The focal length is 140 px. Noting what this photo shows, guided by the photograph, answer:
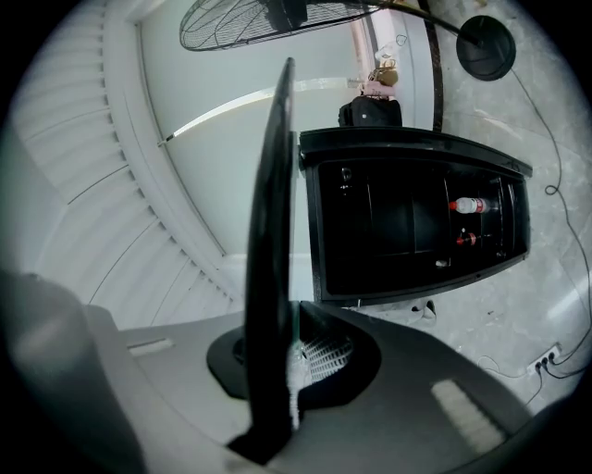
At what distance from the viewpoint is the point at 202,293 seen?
1.808m

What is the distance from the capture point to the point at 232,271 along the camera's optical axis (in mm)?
2009

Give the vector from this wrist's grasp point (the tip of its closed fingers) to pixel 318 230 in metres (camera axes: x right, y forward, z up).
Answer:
(0.053, 0.205, 0.058)

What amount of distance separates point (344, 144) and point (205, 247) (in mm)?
2092

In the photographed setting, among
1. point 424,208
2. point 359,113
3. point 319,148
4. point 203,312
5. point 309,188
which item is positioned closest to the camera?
point 319,148

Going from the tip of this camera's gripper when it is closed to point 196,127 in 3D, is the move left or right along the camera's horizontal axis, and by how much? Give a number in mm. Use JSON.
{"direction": "left", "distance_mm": 938}

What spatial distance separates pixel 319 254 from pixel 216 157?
4.568 ft

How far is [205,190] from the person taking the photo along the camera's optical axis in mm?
1353

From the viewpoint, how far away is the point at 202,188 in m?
1.342

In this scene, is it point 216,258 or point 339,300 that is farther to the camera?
point 216,258

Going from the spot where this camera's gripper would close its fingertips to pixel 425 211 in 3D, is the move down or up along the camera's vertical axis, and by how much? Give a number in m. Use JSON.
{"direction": "up", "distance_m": 0.143}

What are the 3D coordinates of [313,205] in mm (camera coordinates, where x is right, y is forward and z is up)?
(34, 313, 60)

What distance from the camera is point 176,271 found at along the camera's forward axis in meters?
1.439

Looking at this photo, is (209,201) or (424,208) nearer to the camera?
(424,208)

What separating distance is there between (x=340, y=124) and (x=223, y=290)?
2902mm

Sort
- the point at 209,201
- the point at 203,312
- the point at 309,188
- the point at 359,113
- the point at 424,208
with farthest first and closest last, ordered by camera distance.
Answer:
the point at 203,312 > the point at 209,201 > the point at 359,113 > the point at 424,208 > the point at 309,188

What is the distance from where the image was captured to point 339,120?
91.0 cm

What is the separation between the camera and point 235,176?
124.7 cm

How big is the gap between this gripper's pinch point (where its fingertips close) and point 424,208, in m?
0.686

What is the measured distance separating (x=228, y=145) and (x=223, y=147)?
0.063m

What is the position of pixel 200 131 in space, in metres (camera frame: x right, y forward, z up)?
(-0.911, 0.965, 0.931)

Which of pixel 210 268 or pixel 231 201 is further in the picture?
pixel 210 268

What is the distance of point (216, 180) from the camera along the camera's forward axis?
1.276 metres

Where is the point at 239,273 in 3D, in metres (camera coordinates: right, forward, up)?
(-0.918, 2.015, -0.643)

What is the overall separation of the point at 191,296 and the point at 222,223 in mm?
1171

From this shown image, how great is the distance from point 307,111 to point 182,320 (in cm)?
269.3

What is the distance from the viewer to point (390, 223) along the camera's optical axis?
51.5cm
